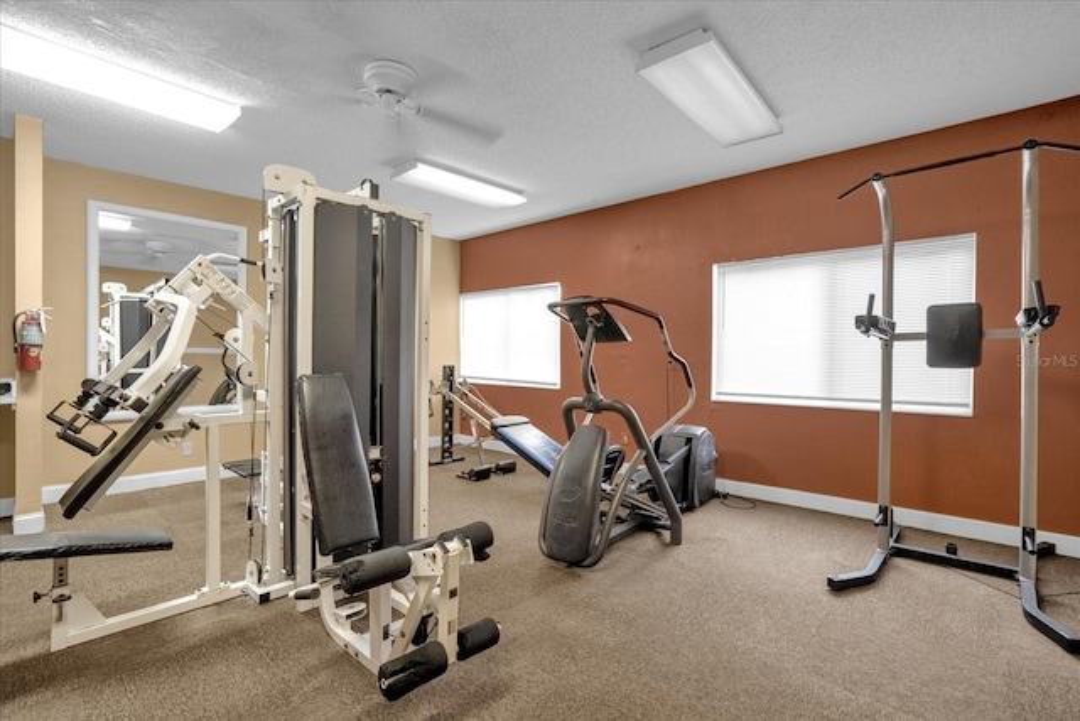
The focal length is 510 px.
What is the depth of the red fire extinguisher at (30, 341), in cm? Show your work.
Edge pixels: (27, 309), (32, 372)
True size: about 40.2 cm
Size in pixels = sqrt((32 - 27)^2 + (372 - 309)^2) = 63 px
Depth = focal length * true size / size in pixels = 510 * 40.2 / 63 = 325.4 cm
